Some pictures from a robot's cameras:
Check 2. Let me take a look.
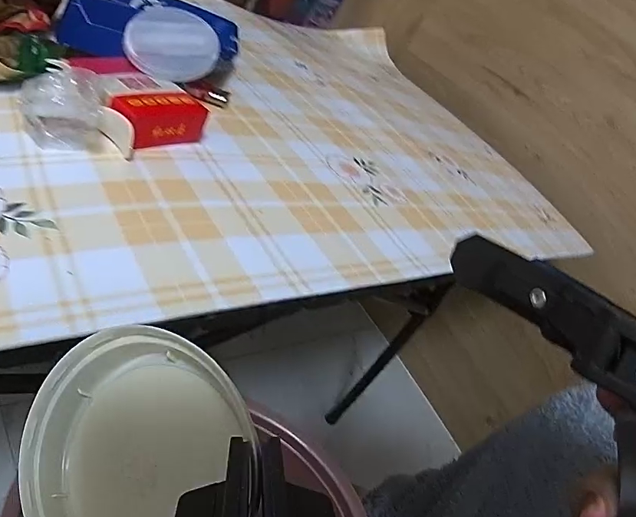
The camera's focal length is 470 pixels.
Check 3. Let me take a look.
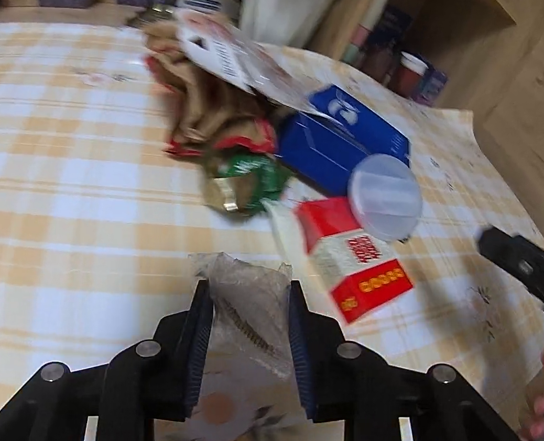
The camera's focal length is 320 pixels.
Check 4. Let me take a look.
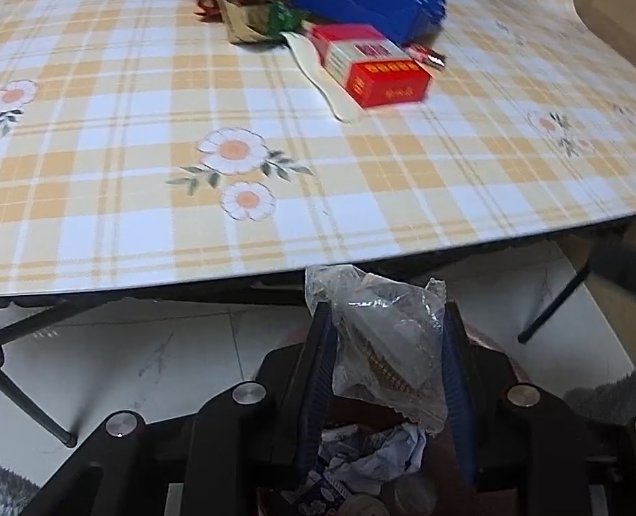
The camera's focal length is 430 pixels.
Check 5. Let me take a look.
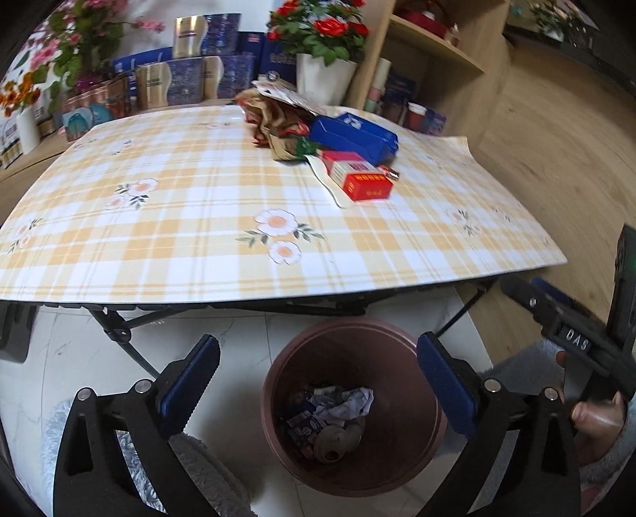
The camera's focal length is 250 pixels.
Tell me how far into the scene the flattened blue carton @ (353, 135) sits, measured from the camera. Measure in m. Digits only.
0.323
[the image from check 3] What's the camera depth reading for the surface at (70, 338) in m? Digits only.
0.129
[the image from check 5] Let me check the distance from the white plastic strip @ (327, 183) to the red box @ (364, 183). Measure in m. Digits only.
0.049
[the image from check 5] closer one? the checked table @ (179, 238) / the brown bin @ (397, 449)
checked table
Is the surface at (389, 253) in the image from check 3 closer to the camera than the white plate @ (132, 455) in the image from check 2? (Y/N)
N
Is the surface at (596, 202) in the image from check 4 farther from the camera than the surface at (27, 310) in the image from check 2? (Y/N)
Y
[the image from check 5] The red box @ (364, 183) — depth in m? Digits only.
0.264
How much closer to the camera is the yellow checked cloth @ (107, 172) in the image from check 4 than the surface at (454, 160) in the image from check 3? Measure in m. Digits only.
0.316
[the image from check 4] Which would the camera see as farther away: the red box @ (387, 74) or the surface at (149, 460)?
red box @ (387, 74)
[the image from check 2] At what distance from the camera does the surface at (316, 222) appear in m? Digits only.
0.282
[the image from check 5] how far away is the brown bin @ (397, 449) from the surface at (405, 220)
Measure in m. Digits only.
0.363
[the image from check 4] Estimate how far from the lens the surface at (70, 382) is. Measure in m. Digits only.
0.588
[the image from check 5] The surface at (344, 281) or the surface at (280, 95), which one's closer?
surface at (344, 281)
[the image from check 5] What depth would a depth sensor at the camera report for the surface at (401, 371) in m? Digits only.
0.370
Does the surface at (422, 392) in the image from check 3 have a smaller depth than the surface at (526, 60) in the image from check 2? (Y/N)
Y
